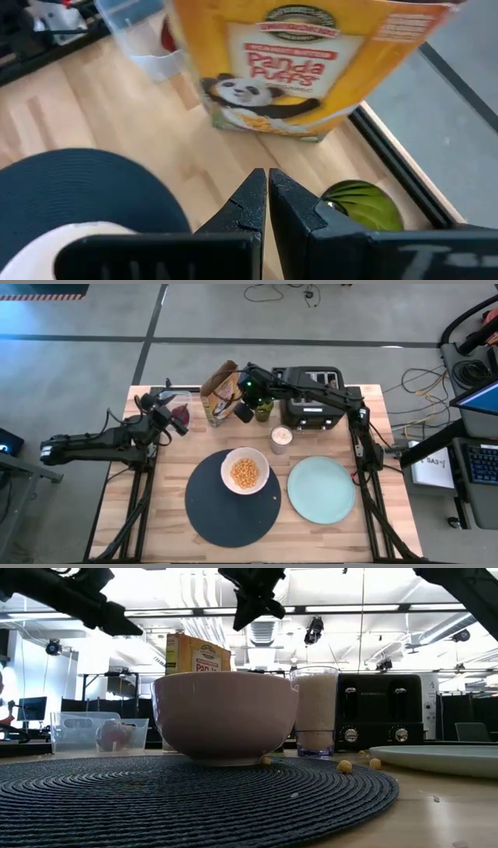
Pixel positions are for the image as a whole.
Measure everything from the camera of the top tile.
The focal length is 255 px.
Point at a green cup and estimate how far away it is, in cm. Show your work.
Position in the image: (359, 204)
Edges: (333, 184), (403, 225)
Apparent span = sqrt((403 - 333)^2 + (225 - 184)^2) = 81 px
Physical span: about 7.9 cm
Depth = focal length * physical span / apparent span = 255 * 7.9 / 81 = 24.9 cm
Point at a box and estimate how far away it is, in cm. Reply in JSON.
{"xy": [311, 62], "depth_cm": 19.7}
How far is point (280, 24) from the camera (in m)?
0.162
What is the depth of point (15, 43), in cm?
38.1
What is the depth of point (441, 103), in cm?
134.8
